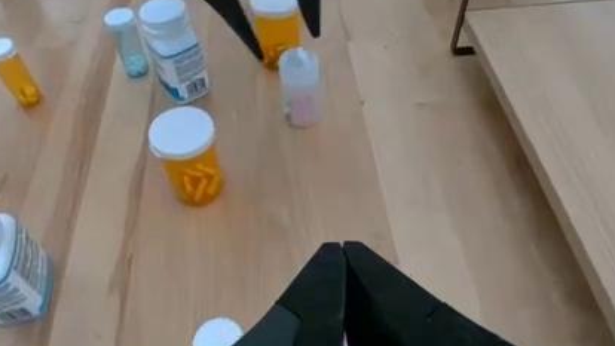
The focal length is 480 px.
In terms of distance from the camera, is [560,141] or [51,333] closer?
[51,333]

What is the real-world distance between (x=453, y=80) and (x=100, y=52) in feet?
1.161

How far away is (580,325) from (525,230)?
0.236ft

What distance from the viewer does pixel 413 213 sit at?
0.359 metres

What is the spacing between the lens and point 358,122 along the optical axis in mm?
418

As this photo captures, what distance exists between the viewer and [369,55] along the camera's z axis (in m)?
0.474

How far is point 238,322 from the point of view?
310 millimetres

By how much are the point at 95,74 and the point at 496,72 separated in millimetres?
369

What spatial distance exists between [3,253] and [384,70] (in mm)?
345

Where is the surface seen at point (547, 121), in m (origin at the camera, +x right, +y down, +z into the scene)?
(0.174, -0.038, 0.353)

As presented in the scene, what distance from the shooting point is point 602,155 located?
1.091 feet

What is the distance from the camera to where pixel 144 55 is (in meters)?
0.459

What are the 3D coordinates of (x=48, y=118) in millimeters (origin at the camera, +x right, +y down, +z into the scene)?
(-238, -50, 431)

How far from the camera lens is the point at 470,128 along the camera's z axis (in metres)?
0.412

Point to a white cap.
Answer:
(217, 340)

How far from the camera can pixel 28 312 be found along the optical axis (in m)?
0.303

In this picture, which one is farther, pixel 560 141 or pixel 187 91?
pixel 187 91
